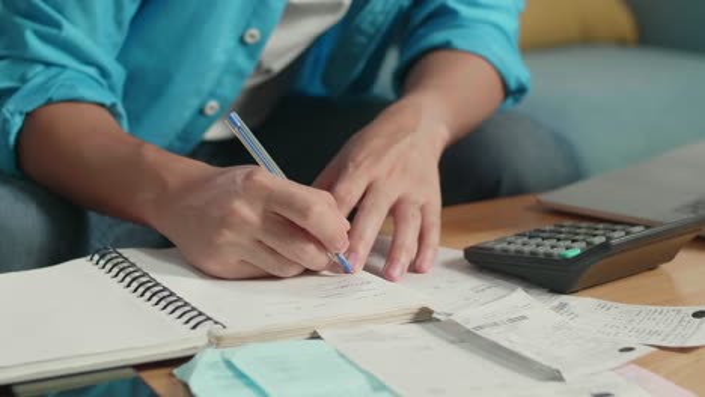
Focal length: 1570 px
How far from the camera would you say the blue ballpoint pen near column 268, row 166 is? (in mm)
The depth is 1011 millimetres.
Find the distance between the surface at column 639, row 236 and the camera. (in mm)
Around 1007 millimetres.
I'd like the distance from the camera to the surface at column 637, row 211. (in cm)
Close to 117.3 centimetres.
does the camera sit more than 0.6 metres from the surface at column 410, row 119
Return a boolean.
True
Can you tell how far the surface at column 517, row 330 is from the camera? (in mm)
909 millimetres.
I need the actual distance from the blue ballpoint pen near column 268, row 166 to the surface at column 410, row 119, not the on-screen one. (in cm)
They're about 18.5 centimetres apart.
